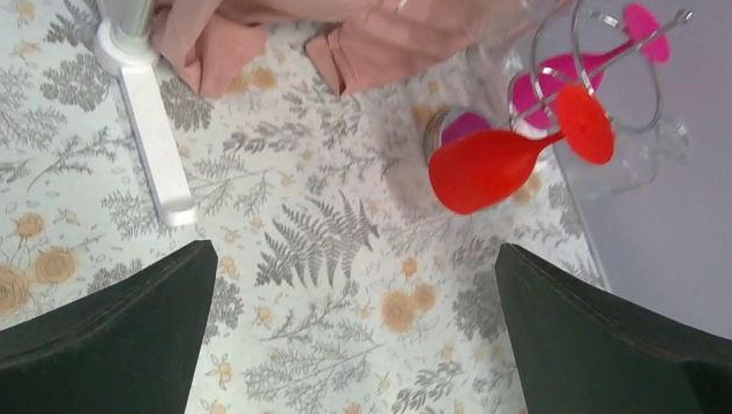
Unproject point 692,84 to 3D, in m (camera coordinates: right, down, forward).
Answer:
(0.454, -0.171, 0.679)

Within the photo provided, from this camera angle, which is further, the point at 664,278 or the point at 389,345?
the point at 664,278

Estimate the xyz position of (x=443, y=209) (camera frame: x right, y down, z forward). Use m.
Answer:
(0.099, 0.002, 0.632)

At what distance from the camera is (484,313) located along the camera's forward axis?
0.616m

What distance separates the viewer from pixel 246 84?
1.776ft

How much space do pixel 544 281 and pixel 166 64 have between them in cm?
48.6

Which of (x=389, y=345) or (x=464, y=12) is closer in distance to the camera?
(x=389, y=345)

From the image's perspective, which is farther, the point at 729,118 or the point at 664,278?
the point at 664,278

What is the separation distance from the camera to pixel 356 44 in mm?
599

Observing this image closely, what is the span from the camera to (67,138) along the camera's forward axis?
0.434m

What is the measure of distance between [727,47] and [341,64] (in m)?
0.508

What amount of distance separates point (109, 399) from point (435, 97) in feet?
2.103

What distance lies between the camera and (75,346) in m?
0.078

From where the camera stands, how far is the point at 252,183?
51.1cm

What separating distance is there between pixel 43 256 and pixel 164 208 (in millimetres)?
100

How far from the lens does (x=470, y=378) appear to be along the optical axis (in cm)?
57.6

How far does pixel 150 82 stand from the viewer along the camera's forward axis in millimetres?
466

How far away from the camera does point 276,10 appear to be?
0.523m

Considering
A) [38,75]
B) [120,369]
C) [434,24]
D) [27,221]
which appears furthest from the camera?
[434,24]

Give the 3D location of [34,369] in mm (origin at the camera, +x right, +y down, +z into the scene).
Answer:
(-46, 22, 68)

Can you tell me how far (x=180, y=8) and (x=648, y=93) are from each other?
0.664m

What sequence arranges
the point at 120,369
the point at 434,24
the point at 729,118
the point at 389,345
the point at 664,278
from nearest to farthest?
the point at 120,369 → the point at 389,345 → the point at 434,24 → the point at 729,118 → the point at 664,278

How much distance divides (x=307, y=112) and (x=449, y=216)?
22.1 cm
